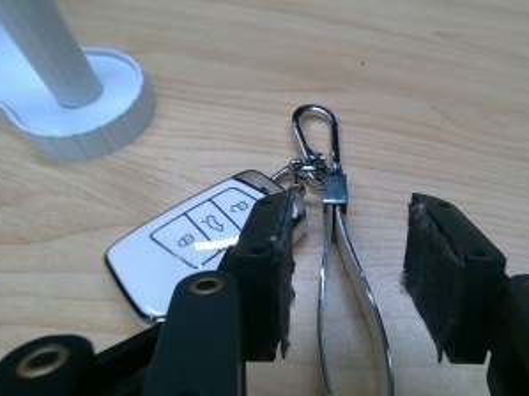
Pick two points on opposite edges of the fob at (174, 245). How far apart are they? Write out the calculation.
Real size ≈ 6.3 cm
Edges: (126, 293), (254, 170)
Size in pixels = √((254 − 126)² + (293 − 170)²) = 178 px
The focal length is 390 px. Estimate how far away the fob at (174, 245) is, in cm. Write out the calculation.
Distance from the camera = focal length × real size ÷ size in pixels = 390 × 6.3 ÷ 178 = 13.8 cm
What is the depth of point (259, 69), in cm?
20.3
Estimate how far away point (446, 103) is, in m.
0.193
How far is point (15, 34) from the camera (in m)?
0.141
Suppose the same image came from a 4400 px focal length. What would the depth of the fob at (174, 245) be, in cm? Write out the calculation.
Distance from the camera = focal length × real size ÷ size in pixels = 4400 × 6.3 ÷ 178 = 155.7 cm
